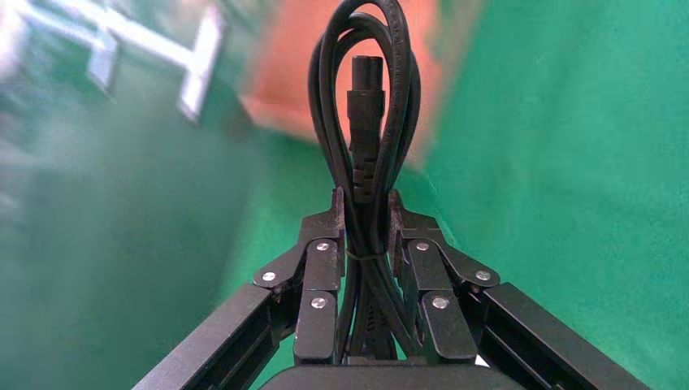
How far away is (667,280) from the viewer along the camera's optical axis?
235 mm

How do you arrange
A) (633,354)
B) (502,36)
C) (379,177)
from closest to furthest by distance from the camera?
(379,177) < (633,354) < (502,36)

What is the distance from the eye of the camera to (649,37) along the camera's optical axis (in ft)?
0.810

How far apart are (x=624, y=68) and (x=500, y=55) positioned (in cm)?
8.6

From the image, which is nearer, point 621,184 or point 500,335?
point 500,335

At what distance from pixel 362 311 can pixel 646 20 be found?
0.285 metres

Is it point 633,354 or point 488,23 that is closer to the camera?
point 633,354

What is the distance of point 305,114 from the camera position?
0.384 meters

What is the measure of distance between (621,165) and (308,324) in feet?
0.884

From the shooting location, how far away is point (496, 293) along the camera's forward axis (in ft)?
0.325

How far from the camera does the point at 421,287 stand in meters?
0.100

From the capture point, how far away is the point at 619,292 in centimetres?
24.7

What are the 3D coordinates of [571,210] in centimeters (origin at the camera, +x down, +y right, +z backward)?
(0.9, 17.0, -26.4)

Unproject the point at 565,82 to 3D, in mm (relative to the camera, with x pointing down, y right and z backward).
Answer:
(-90, 169, -270)

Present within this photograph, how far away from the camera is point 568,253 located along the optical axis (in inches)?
10.36

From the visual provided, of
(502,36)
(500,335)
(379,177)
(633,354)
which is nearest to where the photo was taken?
(500,335)

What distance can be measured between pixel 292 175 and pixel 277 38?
0.473ft

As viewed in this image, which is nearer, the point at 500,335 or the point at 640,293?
the point at 500,335

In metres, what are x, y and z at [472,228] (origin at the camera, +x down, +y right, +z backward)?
(0.025, 0.106, -0.295)

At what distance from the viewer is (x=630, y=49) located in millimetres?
252

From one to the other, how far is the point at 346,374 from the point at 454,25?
0.323 meters

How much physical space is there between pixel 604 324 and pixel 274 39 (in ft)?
1.249

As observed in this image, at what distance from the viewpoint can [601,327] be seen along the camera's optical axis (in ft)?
0.820
